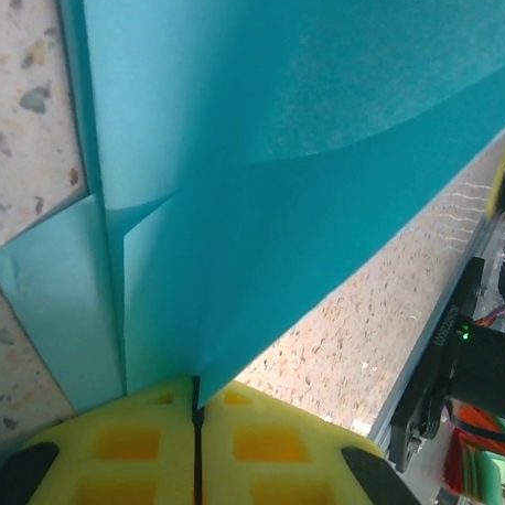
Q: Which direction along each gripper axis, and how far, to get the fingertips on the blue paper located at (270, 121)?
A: Right: 1.3 centimetres, then up: 5.6 centimetres, then forward: 1.5 centimetres.
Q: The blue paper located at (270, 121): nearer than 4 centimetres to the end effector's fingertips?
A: No.
